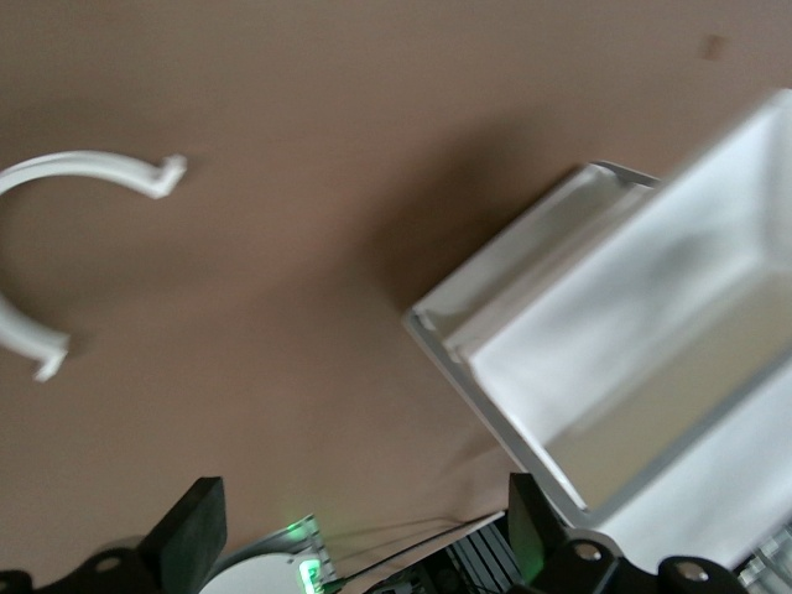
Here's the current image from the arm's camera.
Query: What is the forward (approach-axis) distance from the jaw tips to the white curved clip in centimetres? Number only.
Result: 18.8
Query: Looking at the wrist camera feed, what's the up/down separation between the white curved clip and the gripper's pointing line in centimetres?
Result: 2.2 up
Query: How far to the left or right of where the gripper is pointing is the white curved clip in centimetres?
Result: 26.8 left
